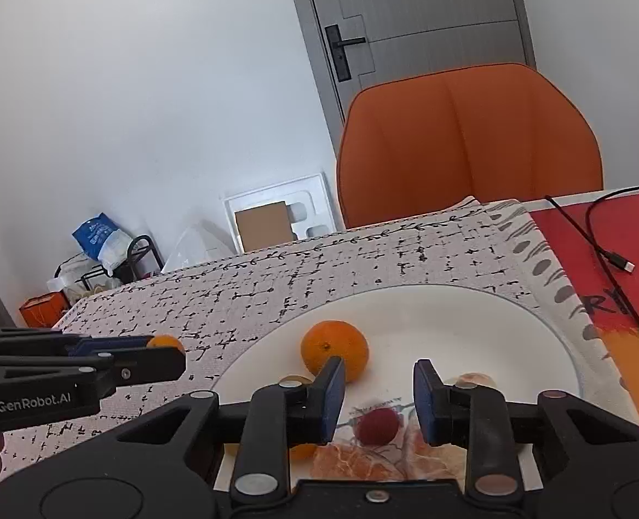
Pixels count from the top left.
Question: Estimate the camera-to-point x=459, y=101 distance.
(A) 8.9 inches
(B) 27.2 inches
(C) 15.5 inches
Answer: B

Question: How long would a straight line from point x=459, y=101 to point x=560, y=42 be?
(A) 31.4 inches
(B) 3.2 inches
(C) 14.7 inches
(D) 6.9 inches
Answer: A

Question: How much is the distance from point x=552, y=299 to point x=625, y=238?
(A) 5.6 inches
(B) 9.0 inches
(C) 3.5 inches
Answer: A

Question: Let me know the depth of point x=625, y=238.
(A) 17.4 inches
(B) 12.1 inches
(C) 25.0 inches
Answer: B

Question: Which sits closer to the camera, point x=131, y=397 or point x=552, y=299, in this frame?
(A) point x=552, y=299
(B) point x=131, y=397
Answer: A

